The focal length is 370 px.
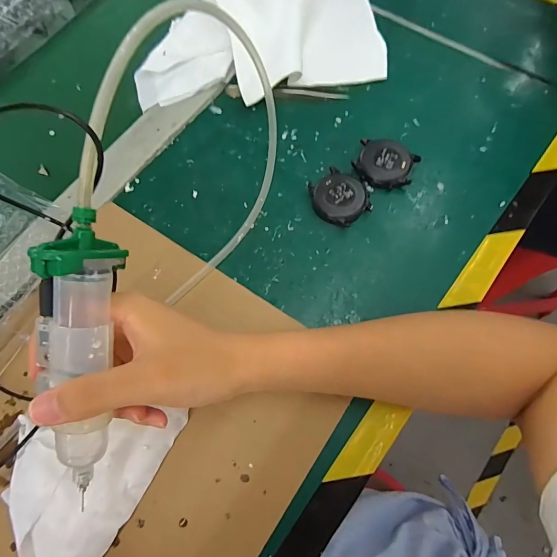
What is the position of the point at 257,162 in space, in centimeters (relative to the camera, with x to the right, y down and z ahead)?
(-2.0, -10.6, 34.1)

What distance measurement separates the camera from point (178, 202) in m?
0.328

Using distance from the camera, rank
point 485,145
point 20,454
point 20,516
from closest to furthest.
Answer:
point 20,516, point 20,454, point 485,145

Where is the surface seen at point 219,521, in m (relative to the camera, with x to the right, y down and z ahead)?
(-0.039, 0.162, 0.234)

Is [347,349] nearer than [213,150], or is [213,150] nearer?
[347,349]

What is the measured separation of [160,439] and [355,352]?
5.67 inches

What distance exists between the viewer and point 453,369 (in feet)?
0.729

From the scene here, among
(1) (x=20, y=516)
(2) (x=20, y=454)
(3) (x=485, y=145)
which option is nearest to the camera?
(1) (x=20, y=516)

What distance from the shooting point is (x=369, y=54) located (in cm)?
37.6

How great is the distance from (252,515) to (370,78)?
1.288ft

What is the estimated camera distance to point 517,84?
0.369 metres

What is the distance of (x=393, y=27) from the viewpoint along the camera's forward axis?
39.6cm

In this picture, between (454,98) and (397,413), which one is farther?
(454,98)

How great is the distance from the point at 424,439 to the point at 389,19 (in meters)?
0.881

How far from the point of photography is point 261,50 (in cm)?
36.1

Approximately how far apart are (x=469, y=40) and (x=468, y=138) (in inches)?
4.78

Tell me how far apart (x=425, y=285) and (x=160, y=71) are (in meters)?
0.329

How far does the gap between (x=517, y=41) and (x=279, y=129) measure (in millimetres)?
252

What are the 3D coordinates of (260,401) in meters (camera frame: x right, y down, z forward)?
(-0.014, 0.090, 0.262)

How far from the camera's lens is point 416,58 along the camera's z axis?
1.256ft

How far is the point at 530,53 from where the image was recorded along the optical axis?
0.382 meters

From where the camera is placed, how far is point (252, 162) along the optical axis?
1.120 feet

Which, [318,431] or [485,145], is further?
[485,145]
